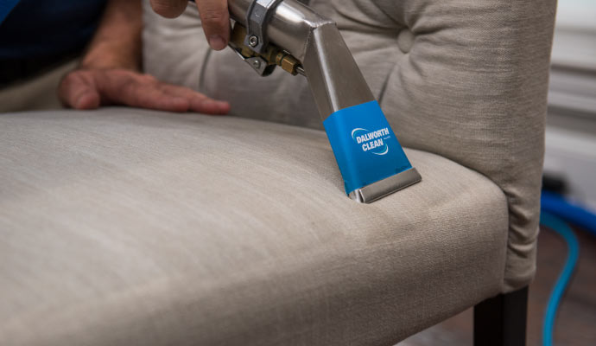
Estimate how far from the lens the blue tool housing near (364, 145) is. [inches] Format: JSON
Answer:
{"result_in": 34}
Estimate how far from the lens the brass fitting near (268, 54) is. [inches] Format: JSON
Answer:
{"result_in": 36}
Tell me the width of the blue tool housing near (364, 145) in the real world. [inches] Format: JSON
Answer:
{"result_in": 3}
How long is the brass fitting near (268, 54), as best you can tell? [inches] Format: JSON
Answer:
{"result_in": 4}
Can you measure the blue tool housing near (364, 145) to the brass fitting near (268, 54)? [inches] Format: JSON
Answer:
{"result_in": 7}
